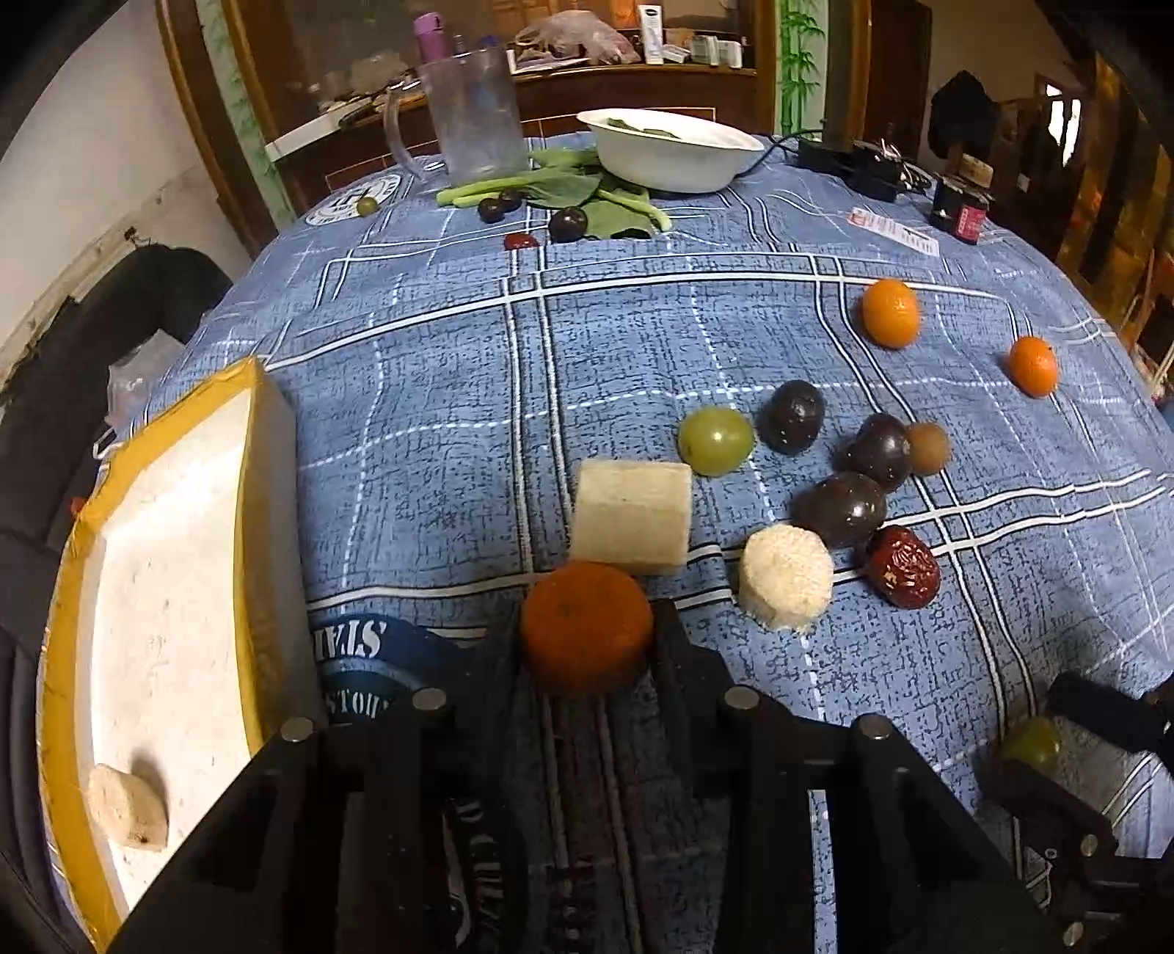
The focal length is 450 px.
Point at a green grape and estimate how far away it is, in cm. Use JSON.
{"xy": [715, 439], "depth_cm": 14.2}
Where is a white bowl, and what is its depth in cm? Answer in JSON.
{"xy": [706, 153], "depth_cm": 24.2}
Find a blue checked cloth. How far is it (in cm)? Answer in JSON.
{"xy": [450, 372], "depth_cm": 20.1}
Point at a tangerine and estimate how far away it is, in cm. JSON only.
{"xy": [890, 312], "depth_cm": 16.9}
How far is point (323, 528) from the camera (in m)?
0.158
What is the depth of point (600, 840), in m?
0.092
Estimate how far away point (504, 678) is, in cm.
8.8
